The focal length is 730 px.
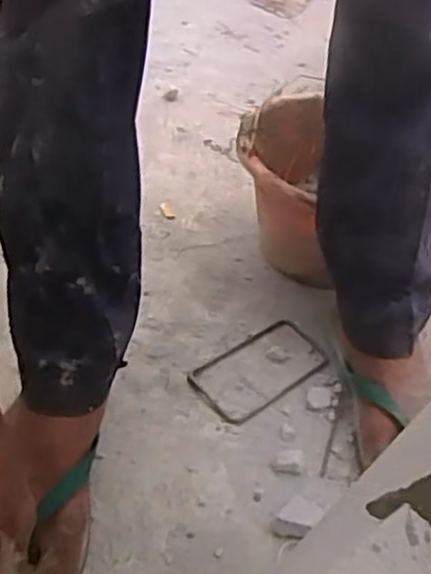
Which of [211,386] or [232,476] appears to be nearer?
[232,476]

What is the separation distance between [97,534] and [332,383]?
285 millimetres

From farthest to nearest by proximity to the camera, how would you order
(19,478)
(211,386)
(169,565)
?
(211,386) → (169,565) → (19,478)

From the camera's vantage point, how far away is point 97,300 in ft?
2.021

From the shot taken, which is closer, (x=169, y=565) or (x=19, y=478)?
(x=19, y=478)

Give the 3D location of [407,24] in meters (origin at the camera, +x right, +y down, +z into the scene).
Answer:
(0.138, -0.190, 0.524)

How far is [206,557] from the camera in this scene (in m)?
0.631

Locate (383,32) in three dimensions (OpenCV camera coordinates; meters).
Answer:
(0.126, -0.192, 0.547)

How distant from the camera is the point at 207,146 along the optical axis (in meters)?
1.097

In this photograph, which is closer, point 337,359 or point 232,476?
point 232,476

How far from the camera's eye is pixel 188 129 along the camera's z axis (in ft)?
3.740

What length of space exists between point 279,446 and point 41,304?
0.276 metres

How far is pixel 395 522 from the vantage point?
0.850ft

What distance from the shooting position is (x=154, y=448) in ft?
2.322

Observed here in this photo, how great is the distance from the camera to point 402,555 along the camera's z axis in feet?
0.862

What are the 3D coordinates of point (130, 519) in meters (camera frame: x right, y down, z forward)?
(-0.076, 0.206, 0.651)

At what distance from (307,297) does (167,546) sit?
33.4 centimetres

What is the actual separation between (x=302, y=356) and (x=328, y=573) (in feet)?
1.712

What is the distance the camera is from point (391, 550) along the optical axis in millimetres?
264

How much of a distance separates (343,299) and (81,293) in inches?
10.44

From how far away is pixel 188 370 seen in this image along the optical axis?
0.768m

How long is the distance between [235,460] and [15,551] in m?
0.298

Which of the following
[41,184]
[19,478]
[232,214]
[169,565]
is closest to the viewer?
[19,478]
